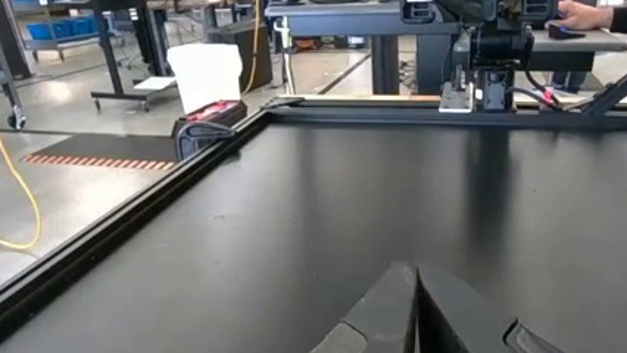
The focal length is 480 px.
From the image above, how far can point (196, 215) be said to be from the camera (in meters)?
0.511

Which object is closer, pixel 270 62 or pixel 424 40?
pixel 424 40

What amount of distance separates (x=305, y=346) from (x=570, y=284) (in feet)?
0.664

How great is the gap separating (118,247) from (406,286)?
1.407 ft

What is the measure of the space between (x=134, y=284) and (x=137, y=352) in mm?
86

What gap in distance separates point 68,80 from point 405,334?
6083 millimetres

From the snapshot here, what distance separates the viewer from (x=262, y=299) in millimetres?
366

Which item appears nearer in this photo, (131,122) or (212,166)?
(212,166)

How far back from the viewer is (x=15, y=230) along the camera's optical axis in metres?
2.423

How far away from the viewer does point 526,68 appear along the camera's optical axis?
0.678m

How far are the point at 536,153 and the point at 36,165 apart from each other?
10.882 feet

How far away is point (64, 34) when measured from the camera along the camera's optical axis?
5.112 metres

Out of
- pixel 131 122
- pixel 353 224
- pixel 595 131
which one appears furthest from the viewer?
pixel 131 122

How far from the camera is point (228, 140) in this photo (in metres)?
0.687

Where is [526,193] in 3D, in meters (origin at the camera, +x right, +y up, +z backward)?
(0.225, -0.018, -0.481)

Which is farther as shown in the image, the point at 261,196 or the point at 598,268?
the point at 261,196

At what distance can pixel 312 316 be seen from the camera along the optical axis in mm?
338

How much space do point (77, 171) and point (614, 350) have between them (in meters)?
3.226

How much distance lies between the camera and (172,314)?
361mm

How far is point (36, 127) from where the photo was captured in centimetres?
402.5

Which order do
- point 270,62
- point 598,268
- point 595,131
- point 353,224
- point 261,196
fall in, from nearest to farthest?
point 598,268, point 353,224, point 261,196, point 595,131, point 270,62

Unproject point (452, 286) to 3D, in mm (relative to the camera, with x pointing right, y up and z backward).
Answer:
(26, -21, -87)

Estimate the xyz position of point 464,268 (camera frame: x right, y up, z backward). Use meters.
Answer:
(0.122, -0.074, -0.371)
